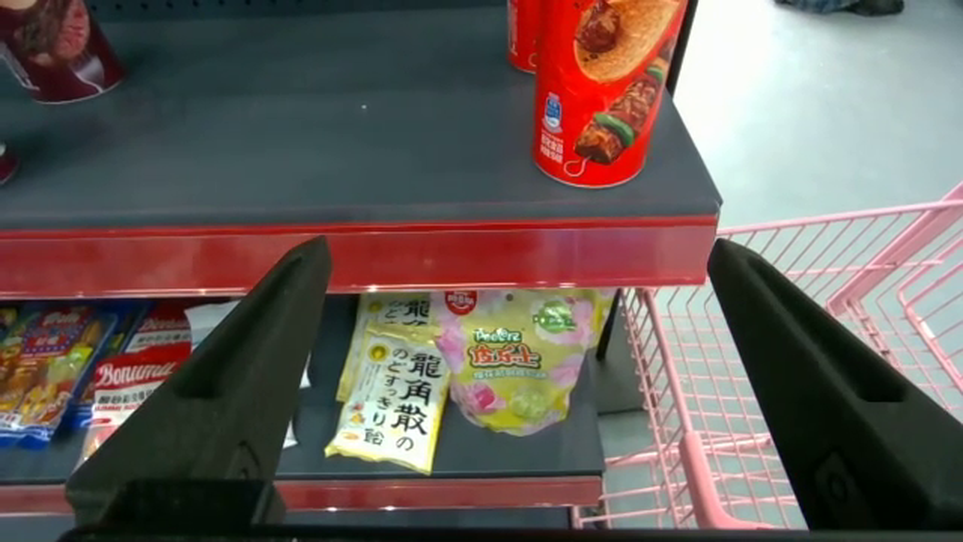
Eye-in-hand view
Input: Tell me: right or left, which way does the maroon can near (x=54, y=47) have to move to be centred across the width of the photo?
Output: right
Input: Which way along the image's horizontal axis does the maroon can near (x=54, y=47) need to go to meet the red can near (x=607, y=44)? Reply with left or right.
Output: right
Input: Does the yellow packet measure wider than 6 cm? Reply YES or NO.
Output: YES
Input: From the red can near (x=607, y=44), in which camera directions and by how much does the yellow packet near (x=393, y=411) lie? Left/right, up/down, forward/back please. In centimetres, please. A rough figure will do. Count left and up and forward as positive.
Output: (+17, -28, +39)
Input: Judging by the image, which way, down or up, should the yellow packet go to reach the maroon can near (x=54, y=47)?
Output: up
Input: Measured from the camera, is the maroon can near (x=54, y=47) farther or closer than the yellow packet?
Output: closer
